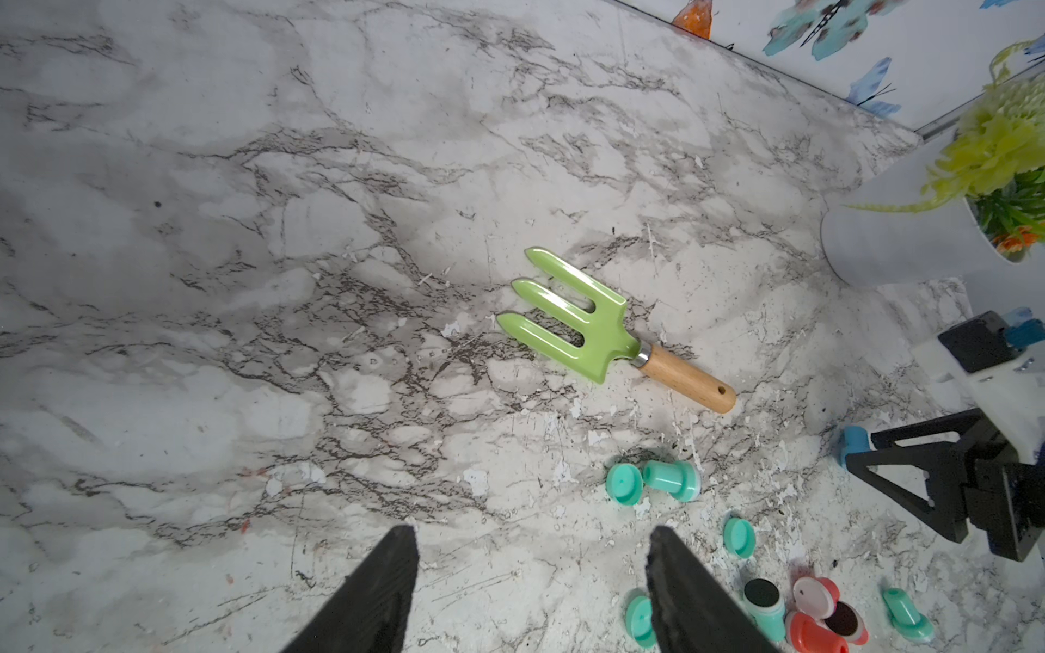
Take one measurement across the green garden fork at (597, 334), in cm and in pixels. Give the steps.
Physical size ~ 19.0 cm
Edges: (512, 283), (727, 412)
Size in the image = sqrt((727 - 512)**2 + (412 - 283)**2) = 251 px
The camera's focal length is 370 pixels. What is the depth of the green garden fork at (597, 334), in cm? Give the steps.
Depth = focal length * physical size / size in the image = 370 * 19.0 / 251 = 28.0 cm
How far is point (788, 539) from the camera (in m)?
0.31
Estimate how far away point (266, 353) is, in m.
0.20
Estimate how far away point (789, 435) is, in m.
0.34
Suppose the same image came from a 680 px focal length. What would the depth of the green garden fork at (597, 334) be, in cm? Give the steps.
Depth = focal length * physical size / size in the image = 680 * 19.0 / 251 = 51.5 cm
